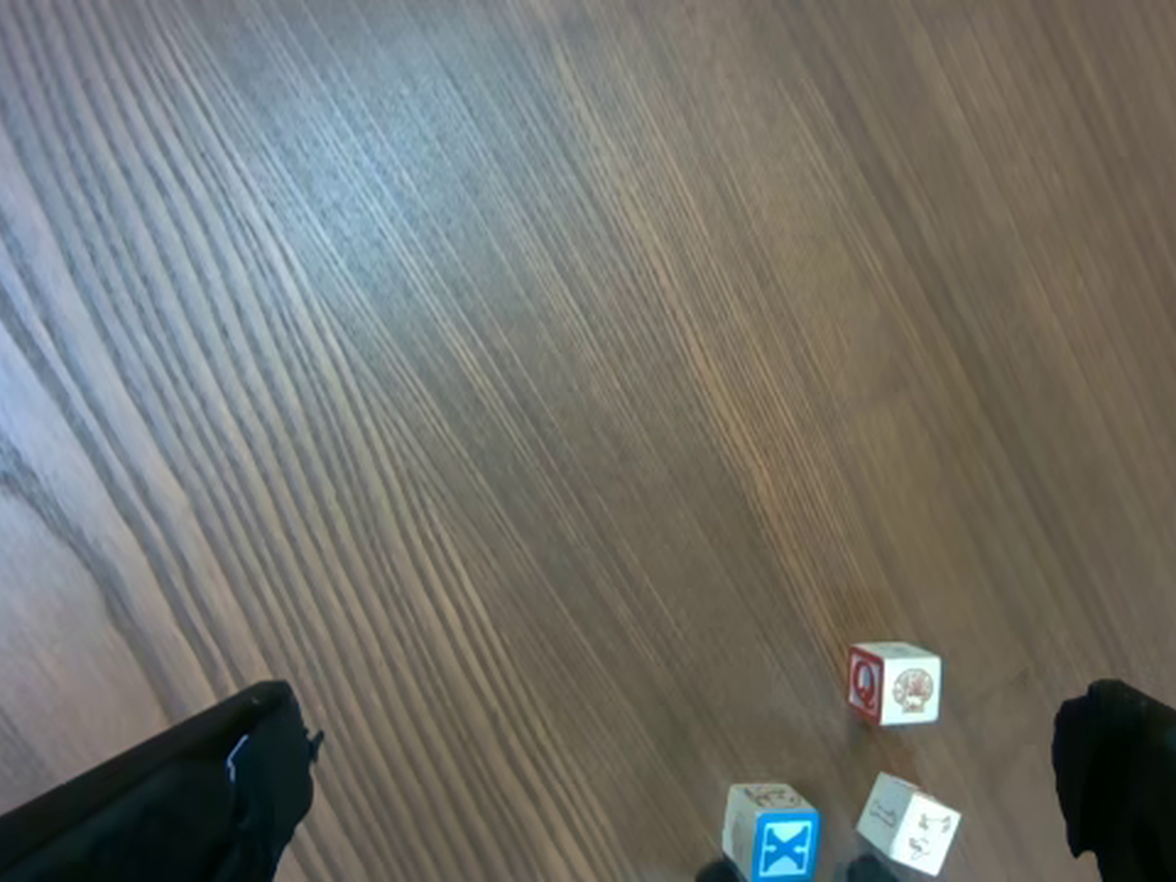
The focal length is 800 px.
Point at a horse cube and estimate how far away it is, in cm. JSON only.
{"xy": [772, 831], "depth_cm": 32.8}
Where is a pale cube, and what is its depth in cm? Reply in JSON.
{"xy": [907, 821], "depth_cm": 35.3}
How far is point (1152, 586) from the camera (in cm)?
44.6
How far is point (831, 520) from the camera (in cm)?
37.4
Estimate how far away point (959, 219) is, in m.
0.402
